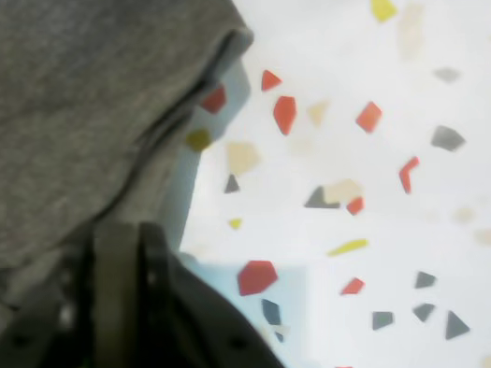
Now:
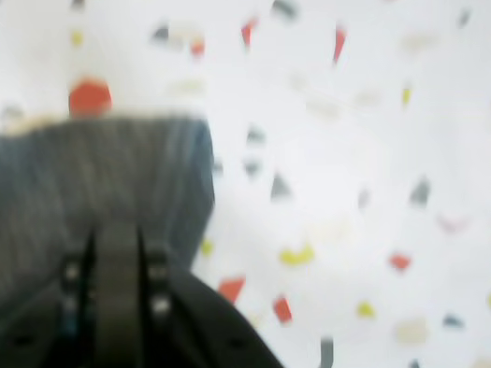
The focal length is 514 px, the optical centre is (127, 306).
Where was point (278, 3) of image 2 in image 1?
[439, 140]
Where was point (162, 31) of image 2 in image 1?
[321, 198]
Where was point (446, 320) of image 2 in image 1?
out of view
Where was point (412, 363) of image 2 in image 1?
out of view
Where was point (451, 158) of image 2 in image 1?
out of view
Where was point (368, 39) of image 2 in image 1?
out of view
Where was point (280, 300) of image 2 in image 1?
out of view
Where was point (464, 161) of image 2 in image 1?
out of view
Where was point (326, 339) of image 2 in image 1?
out of view
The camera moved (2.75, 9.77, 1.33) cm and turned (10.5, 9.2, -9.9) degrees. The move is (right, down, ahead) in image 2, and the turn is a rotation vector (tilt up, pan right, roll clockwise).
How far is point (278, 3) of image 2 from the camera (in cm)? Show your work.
In image 1: (439, 140)
Lens distortion: small
With the camera's turn undone = (439, 140) rotated by (-10.5, -9.2, 9.9) degrees = (341, 290)
Shift in y = 290 − 3 = 287 px
Pixels from centre = 290 − 306 = -16 px
Depth = (focal length × move down − pixels from centre × move ahead) ÷ shift = (514 × 9.77 − (-16) × 1.33) ÷ 287 = (5021.78 − (-21.28)) ÷ 287 = 5043.06 ÷ 287 = 17.6 cm
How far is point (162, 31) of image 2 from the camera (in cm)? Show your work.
In image 1: (321, 198)
Lens distortion: small
With the camera's turn undone = (321, 198) rotated by (-10.5, -9.2, 9.9) degrees = (236, 322)
Shift in y = 322 − 31 = 291 px
Pixels from centre = 322 − 306 = 16 px
Depth = (focal length × move down − pixels from centre × move ahead) ÷ shift = (514 × 9.77 − 16 × 1.33) ÷ 291 = (5021.78 − 21.28) ÷ 291 = 5000.5 ÷ 291 = 17.2 cm
